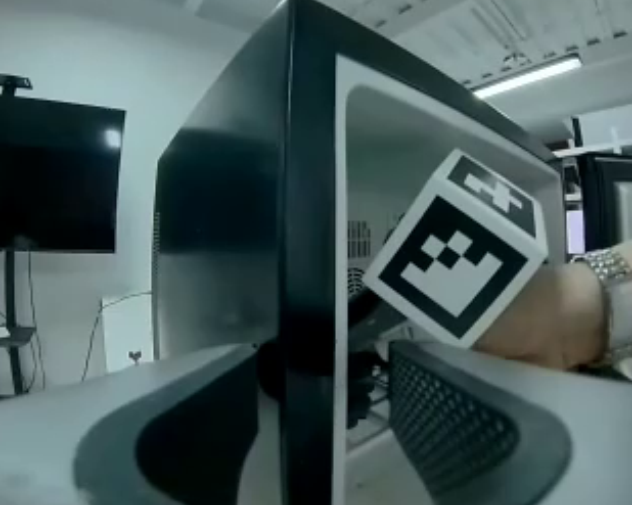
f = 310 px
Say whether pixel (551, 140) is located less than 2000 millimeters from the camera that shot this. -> No
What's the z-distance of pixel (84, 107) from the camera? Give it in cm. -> Roughly 118.0 centimeters
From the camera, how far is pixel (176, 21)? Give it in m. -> Roughly 1.737 meters
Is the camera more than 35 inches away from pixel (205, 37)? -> Yes
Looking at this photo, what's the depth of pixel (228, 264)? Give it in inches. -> Roughly 4.9 inches
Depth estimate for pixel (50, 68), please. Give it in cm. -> Roughly 132.4 centimeters
